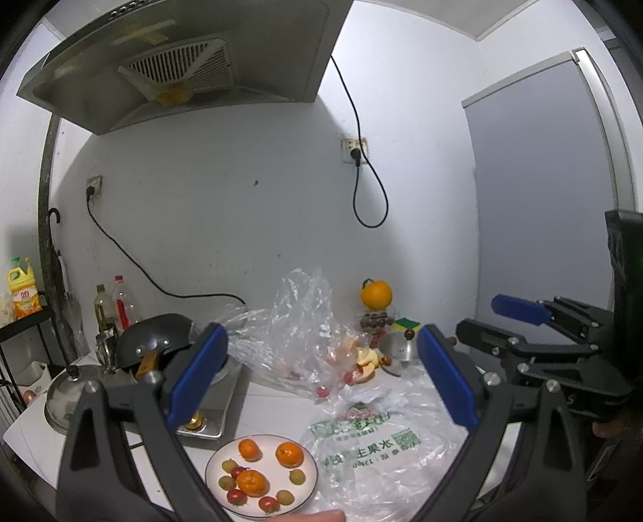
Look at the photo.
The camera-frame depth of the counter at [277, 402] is 48.7 centimetres.
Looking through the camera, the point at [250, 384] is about 55.7 centimetres away.
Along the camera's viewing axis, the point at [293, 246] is 78.0 centimetres out.
